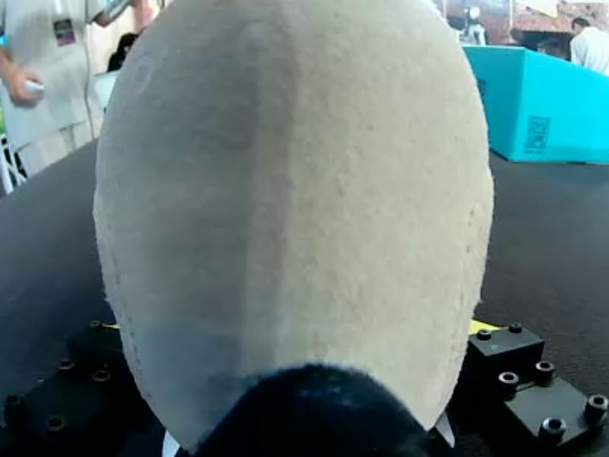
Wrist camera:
Query: what is distance of pixel [510, 2] to the camera
Roughly is fine. Say it as you would aloud.
Result: Three hundred twenty-nine centimetres.
Query: what is distance of pixel [513, 135] to the camera
Roughly is fine. Say it as you would aloud.
Result: Thirty-one centimetres.
Query: what is distance of pixel [86, 212] to the camera
Roughly is fine. Say it as you would aloud.
Result: Twenty-four centimetres.
